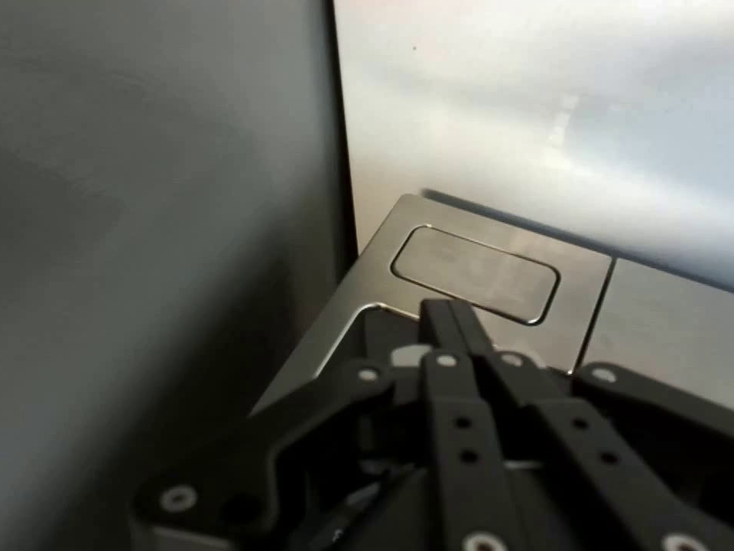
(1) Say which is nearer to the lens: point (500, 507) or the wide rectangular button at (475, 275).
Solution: point (500, 507)
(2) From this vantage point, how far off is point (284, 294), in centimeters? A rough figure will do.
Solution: 33 cm
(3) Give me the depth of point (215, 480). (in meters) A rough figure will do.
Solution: 0.09 m
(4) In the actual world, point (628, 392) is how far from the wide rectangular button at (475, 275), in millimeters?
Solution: 121 mm
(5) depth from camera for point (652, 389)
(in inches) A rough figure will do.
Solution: 5 in
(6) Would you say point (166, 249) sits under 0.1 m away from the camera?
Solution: nope
